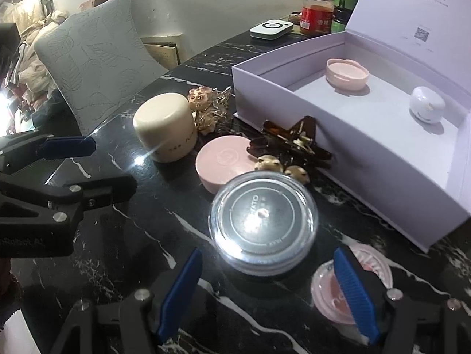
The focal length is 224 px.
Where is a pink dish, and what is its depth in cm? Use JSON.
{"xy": [347, 72], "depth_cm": 25.1}
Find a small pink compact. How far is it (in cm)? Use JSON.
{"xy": [325, 296], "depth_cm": 12.3}
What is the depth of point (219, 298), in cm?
13.2
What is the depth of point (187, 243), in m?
0.153
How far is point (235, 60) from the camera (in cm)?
31.2
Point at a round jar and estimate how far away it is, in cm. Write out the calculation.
Location: (264, 225)
Edges: (208, 216), (316, 231)
Apparent span = √((316 − 208)² + (231 − 216)²) = 109 px
Physical span ≈ 6.5 cm
Distance = focal length × physical span / apparent span = 224 × 6.5 / 109 = 13.4 cm
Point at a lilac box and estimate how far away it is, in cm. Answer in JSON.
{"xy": [342, 152], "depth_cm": 15.4}
